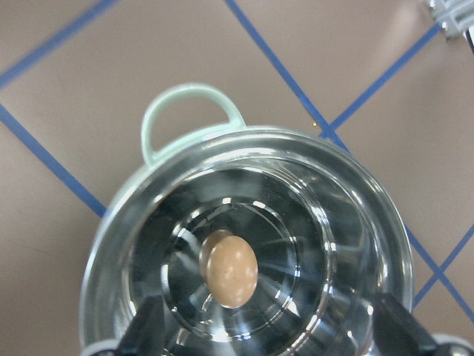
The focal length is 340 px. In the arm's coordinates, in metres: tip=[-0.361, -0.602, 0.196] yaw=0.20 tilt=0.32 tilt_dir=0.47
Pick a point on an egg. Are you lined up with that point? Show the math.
Egg: at (227, 259)
Going straight down, the gripper lands at: (201, 241)
Offset right in the image ≈ 0.014 m
Offset up in the image ≈ -0.009 m
Image right, in the arm's axes = (cos(yaw), sin(yaw)) = (cos(0.20), sin(0.20)) = (0.980, 0.199)
Image up, in the arm's axes = (-sin(yaw), cos(yaw)) = (-0.199, 0.980)
Move = offset right * image right + offset up * image up = 0.014 * (0.980, 0.199) + (-0.009) * (-0.199, 0.980) = (0.016, -0.006) m
Goal = tip + move = (-0.361, -0.602) + (0.016, -0.006) = (-0.345, -0.608) m
Length of the move = sqrt(0.016^2 + (-0.006)^2) = 0.017 m
Lined up (within 0.02 m)? 0.017 < 0.02, so yes
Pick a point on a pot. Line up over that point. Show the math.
Pot: at (321, 225)
Going straight down, the gripper lands at: (201, 241)
Offset right in the image ≈ 0.109 m
Offset up in the image ≈ 0.011 m
Image right, in the arm's axes = (cos(yaw), sin(yaw)) = (cos(0.20), sin(0.20)) = (0.980, 0.199)
Image up, in the arm's axes = (-sin(yaw), cos(yaw)) = (-0.199, 0.980)
Move = offset right * image right + offset up * image up = 0.109 * (0.980, 0.199) + 0.011 * (-0.199, 0.980) = (0.105, 0.032) m
Goal = tip + move = (-0.361, -0.602) + (0.105, 0.032) = (-0.256, -0.570) m
Length of the move = sqrt(0.105^2 + 0.032^2) = 0.110 m
Lined up before the move (within 0.02 m)? 0.110 >= 0.02, so no
